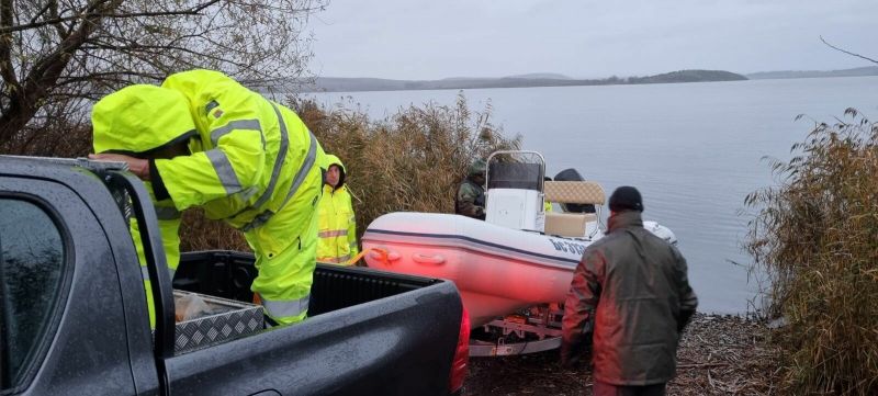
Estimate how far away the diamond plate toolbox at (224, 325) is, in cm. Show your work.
Endpoints: (176, 322), (265, 322)
Actual span ≈ 28.2 cm
Apparent span = 265 - 176 = 89 px
Focal length ≈ 800 px
Distance from the camera = focal length × actual span / apparent span = 800 × 28.2 / 89 = 253.5 cm
